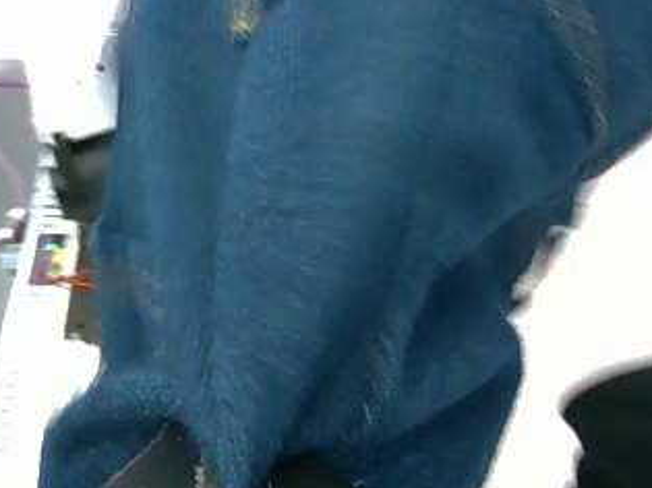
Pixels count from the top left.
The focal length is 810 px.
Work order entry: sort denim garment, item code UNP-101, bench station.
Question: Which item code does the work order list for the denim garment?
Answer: The work order lists item code UNP-101.

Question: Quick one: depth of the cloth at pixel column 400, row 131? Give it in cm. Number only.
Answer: 10.8

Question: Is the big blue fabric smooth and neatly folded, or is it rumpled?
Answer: Rumpled, with loose folds

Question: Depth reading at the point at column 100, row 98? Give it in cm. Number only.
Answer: 57.2

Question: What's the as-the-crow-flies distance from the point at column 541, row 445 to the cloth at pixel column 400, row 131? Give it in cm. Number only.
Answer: 55.1

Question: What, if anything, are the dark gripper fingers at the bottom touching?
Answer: Blue fabric

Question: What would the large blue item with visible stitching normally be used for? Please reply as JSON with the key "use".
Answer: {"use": "wearing as clothing"}

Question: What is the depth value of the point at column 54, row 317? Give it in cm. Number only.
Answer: 65.6

